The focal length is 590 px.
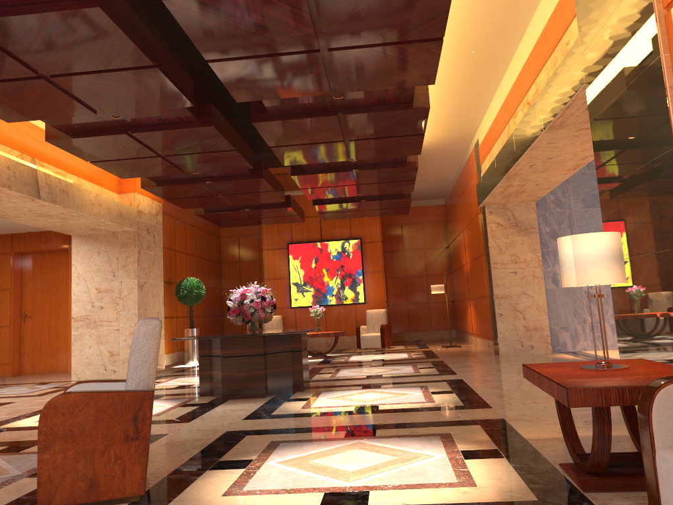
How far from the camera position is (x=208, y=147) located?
806cm

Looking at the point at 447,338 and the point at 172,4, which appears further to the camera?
the point at 447,338

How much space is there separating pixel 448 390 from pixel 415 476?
134 inches

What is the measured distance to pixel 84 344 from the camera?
1126cm

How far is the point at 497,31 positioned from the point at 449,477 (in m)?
5.58

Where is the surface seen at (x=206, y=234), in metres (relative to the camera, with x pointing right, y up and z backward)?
(-3.72, 0.51, -16.93)

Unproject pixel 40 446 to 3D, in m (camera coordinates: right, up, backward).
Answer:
(-1.50, -0.98, -3.05)

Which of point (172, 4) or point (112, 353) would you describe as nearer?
point (172, 4)

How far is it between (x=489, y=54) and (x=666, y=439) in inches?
254

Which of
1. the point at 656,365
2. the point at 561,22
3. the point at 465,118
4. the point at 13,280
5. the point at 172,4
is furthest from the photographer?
the point at 13,280

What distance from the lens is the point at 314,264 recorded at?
619 inches

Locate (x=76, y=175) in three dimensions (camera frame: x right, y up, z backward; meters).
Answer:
(-4.38, 1.30, -9.90)

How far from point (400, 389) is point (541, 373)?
12.8 ft

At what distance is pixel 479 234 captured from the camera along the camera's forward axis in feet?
37.5

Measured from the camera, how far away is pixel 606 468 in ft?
10.1

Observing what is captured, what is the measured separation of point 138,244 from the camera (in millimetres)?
11427

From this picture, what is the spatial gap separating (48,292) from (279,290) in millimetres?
5524

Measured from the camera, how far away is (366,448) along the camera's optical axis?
13.4 ft

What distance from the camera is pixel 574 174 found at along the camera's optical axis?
35.7ft

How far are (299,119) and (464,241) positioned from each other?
25.7 ft

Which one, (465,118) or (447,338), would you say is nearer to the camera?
(465,118)

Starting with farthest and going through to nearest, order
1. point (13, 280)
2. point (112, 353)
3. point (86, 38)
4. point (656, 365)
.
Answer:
point (13, 280) → point (112, 353) → point (86, 38) → point (656, 365)

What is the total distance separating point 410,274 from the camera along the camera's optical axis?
17.7 meters
